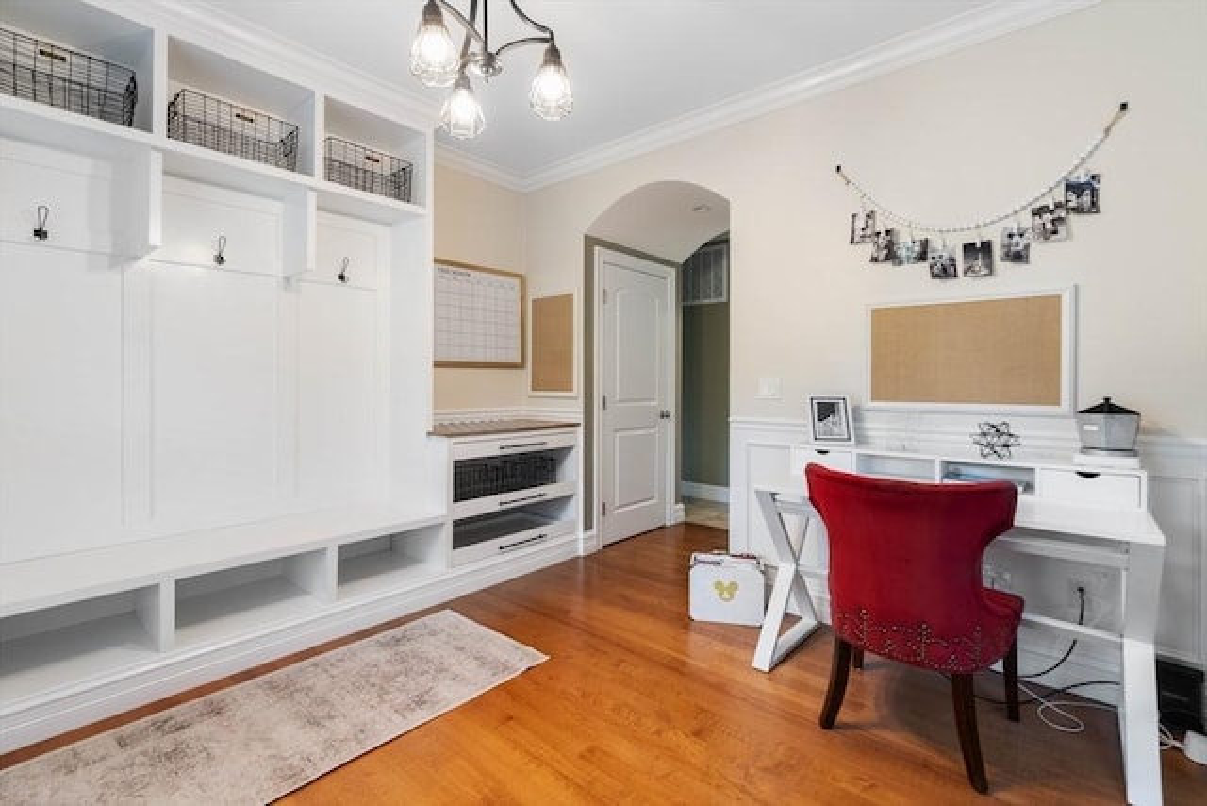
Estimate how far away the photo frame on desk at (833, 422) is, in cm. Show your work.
Endpoints: (831, 395), (831, 443)
True size ~ 22.4 cm
Size in pixels = 443 - 395 = 48 px
Focal length ~ 560 px
Distance from the camera = focal length * true size / size in pixels = 560 * 22.4 / 48 = 261.3 cm
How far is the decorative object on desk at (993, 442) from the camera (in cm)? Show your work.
Endpoints: (972, 440), (1020, 440)
True size ~ 19.6 cm
Size in pixels = 1020 - 972 = 48 px
Distance from the camera = focal length * true size / size in pixels = 560 * 19.6 / 48 = 228.7 cm
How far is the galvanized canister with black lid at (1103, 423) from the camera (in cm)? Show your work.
Endpoints: (1075, 420), (1140, 420)
True size ~ 22.1 cm
Size in pixels = 1140 - 1075 = 65 px
Distance from the camera = focal length * true size / size in pixels = 560 * 22.1 / 65 = 190.4 cm
